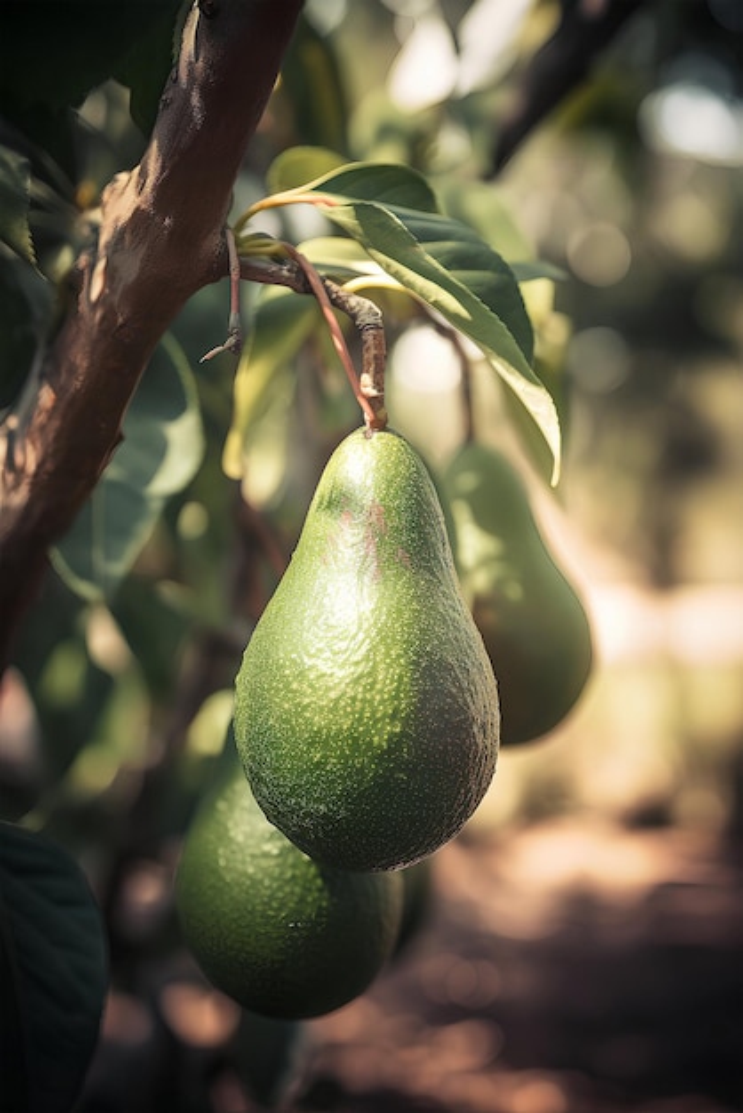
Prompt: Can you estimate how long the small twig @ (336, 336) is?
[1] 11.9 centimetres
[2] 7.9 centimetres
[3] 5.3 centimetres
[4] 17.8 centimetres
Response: [3]

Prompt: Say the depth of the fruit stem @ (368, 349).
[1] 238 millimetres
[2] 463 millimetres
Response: [2]

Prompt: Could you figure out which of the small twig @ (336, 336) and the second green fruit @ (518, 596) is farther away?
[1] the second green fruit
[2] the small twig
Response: [1]

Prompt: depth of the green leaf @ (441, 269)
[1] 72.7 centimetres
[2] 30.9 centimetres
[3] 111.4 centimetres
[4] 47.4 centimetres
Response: [4]

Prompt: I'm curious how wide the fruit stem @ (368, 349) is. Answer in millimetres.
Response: 7 millimetres

